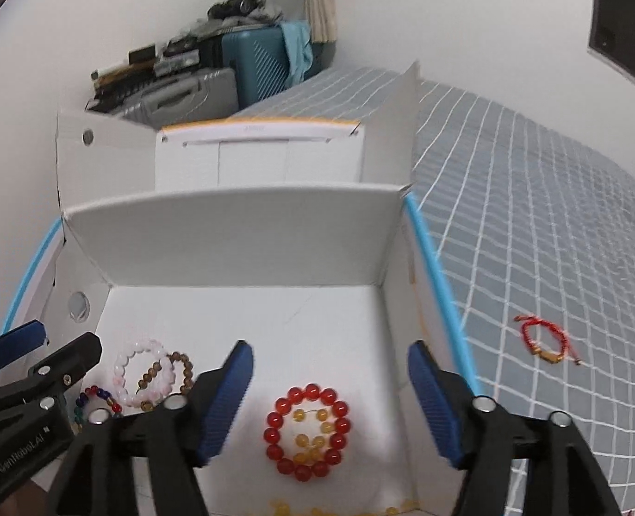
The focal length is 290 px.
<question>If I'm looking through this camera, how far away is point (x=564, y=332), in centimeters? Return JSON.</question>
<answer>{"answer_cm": 24.2}</answer>
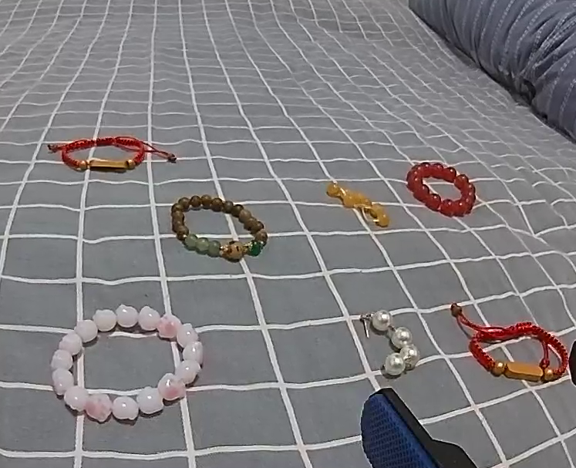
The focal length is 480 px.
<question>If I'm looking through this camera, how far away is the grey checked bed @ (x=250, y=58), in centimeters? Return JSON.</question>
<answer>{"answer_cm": 69.3}</answer>
